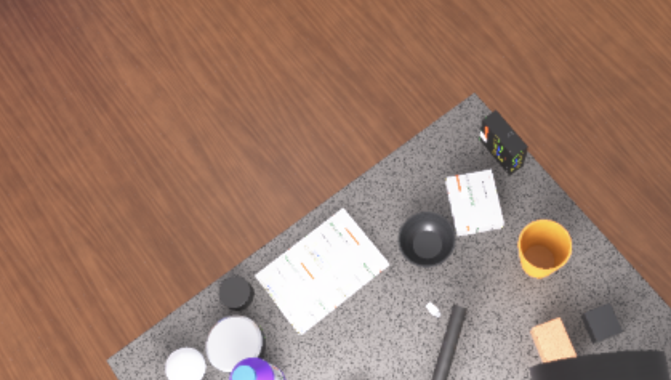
Tell me the distance from the viewpoint to the bowl located at (426, 239).
Answer:
1169 mm
Tell me how far into the scene the block located at (601, 323) sits, measured from the camera.
Answer:
1054 mm
Need the closer of the box located at (503, 143) and point (132, 141) to the camera.
Answer:
The box located at (503, 143)
